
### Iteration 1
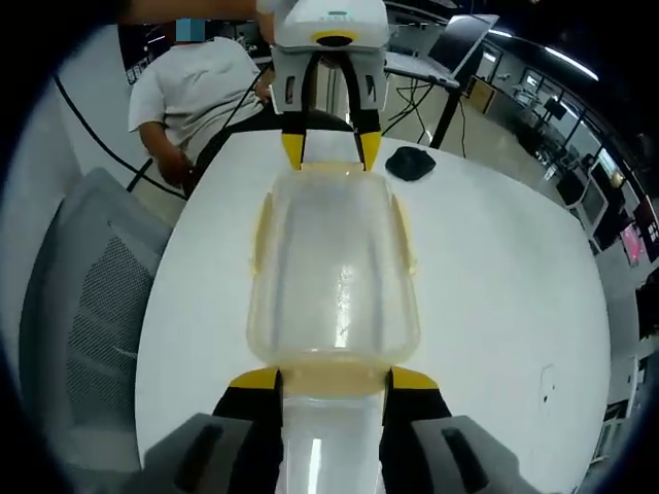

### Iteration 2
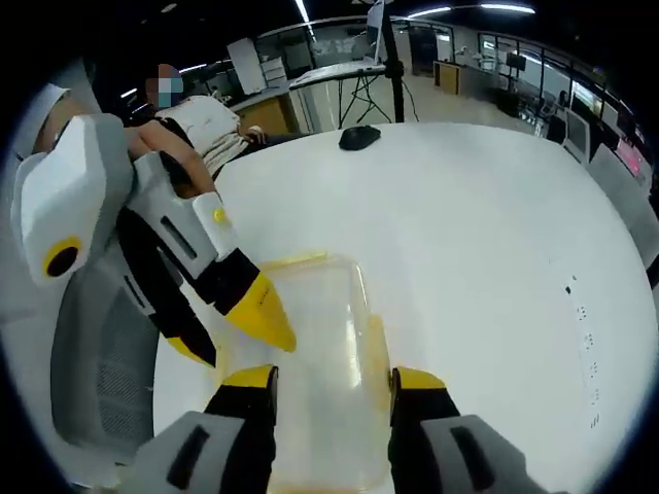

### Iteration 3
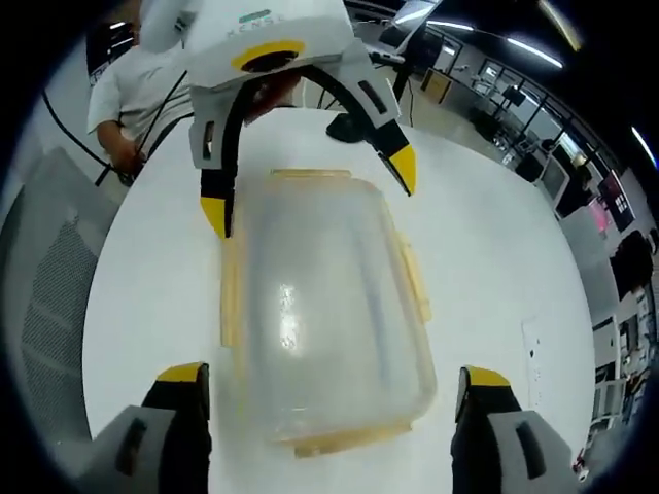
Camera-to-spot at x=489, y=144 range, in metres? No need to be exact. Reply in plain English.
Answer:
Close to 2.40 m.
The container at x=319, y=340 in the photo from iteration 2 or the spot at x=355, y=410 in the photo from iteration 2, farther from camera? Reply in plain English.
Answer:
the container at x=319, y=340 in the photo from iteration 2
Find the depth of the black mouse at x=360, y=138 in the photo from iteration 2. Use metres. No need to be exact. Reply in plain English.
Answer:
I'd estimate 0.38 m.
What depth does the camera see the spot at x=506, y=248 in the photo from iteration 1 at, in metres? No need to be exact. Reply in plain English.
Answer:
0.27 m or so.
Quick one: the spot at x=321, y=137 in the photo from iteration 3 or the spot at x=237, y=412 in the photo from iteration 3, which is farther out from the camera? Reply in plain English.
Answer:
I think the spot at x=321, y=137 in the photo from iteration 3.
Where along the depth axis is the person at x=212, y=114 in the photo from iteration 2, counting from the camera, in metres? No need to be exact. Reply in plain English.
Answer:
Maybe 0.70 m.
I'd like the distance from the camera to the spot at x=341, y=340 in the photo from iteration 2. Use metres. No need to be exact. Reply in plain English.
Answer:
Roughly 0.20 m.
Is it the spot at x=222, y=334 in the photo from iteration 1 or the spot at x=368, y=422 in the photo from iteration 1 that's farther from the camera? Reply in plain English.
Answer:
I think the spot at x=222, y=334 in the photo from iteration 1.
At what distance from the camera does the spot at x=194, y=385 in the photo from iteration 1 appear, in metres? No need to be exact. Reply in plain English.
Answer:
Maybe 0.17 m.
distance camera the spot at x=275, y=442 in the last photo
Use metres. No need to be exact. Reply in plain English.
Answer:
The depth is 0.12 m.
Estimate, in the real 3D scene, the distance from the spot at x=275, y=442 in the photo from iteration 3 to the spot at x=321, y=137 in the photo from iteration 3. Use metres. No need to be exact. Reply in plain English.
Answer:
Just about 0.39 m.
